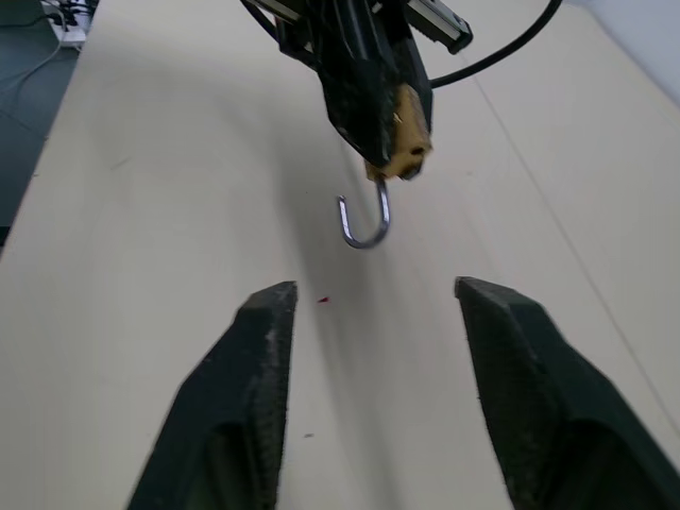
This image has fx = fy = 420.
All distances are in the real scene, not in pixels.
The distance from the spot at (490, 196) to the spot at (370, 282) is 15 centimeters.
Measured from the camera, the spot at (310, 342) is 22 centimeters away.
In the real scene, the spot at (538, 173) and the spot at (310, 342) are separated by 28 centimeters, point to point.
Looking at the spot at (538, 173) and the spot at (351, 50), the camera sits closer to the spot at (351, 50).
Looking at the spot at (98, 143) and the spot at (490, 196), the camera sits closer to the spot at (98, 143).
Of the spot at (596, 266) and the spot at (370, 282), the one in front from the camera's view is the spot at (370, 282).
